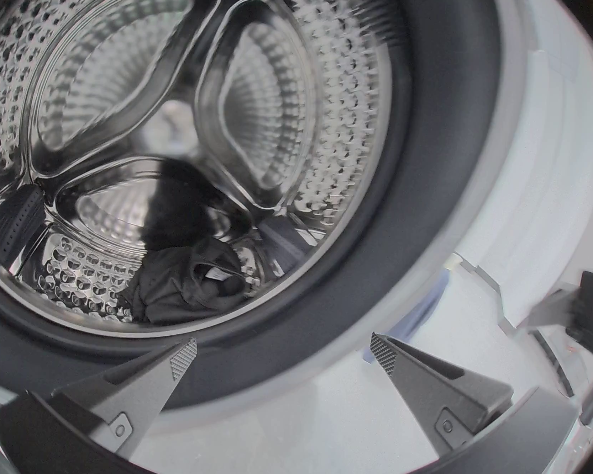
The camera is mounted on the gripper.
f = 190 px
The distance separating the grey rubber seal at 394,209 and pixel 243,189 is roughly 27.2 cm.
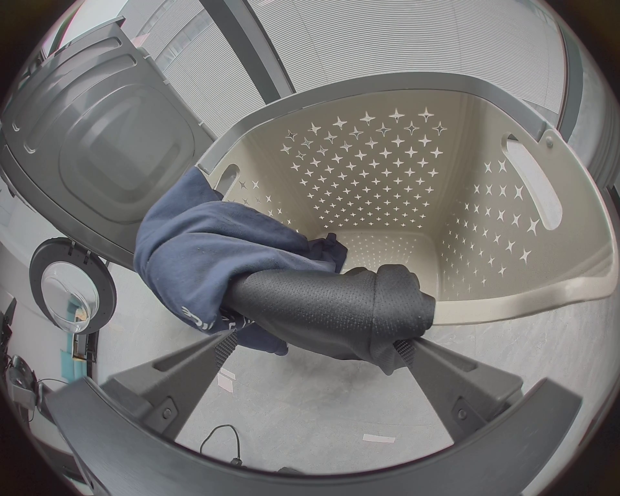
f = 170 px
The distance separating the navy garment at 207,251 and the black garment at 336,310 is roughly 9.4 cm.
